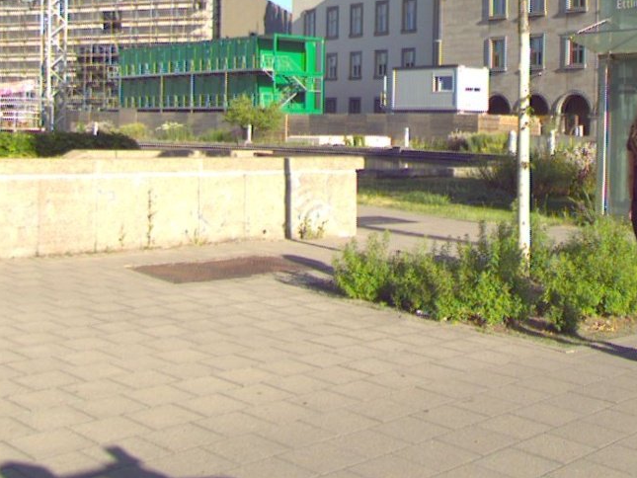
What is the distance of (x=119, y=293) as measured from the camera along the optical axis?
25.4 feet

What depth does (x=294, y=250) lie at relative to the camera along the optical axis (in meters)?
10.2

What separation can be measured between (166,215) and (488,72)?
5531 cm

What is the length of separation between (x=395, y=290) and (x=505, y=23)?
67.5 metres

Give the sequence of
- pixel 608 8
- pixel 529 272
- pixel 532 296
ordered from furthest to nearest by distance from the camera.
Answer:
pixel 608 8
pixel 529 272
pixel 532 296

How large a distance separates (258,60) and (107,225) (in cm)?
6702

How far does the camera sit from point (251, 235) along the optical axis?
11.2m

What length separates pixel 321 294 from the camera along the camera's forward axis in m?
7.97

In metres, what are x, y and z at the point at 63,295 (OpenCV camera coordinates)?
(-1.93, 0.41, 7.61)

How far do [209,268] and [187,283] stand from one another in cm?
76

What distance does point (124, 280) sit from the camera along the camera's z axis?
8.27 meters

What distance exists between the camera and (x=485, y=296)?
727 cm

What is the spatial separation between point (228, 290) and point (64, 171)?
268 centimetres

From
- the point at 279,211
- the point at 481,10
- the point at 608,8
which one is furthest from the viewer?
the point at 481,10

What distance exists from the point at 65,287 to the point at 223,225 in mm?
3244

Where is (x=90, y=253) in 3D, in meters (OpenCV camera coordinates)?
(-2.22, 0.12, 9.73)

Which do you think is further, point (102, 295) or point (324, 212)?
point (324, 212)

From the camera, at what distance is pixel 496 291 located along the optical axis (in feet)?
23.8

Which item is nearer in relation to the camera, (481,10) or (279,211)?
(279,211)

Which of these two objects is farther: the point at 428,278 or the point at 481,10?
the point at 481,10

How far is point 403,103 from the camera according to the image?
215 feet

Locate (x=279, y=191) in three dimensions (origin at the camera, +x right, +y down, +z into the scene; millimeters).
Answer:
(-435, -549, 11410)

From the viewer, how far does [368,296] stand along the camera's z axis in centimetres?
793
